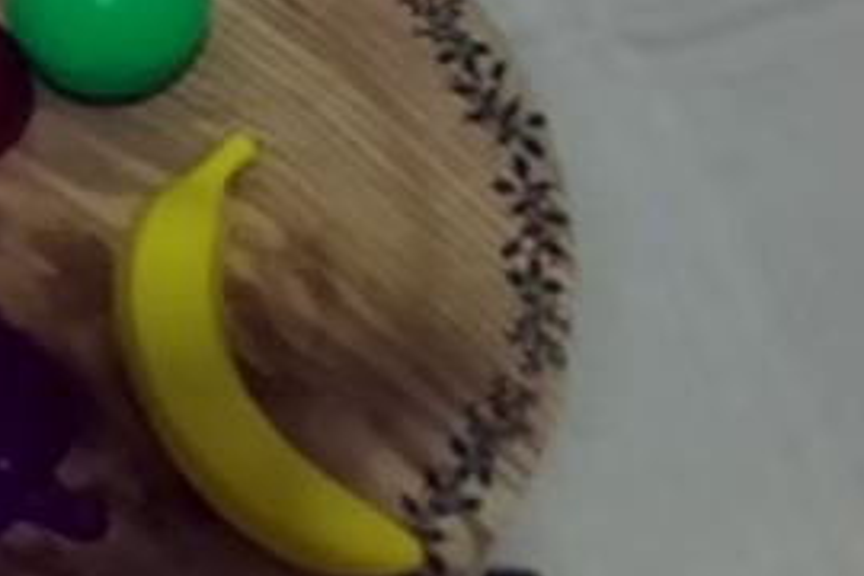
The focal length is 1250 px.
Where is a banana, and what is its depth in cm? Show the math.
Pixel: (289, 507)
Opposite edges: (163, 189), (322, 574)
Apparent size = √((322 - 163)² + (574 - 189)²) = 417 px
Real size ≈ 12.6 cm
Depth = focal length · real size / apparent size = 1250 · 12.6 / 417 = 37.8 cm
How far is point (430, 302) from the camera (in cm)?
40.6
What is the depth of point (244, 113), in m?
0.40
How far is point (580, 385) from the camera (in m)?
0.42
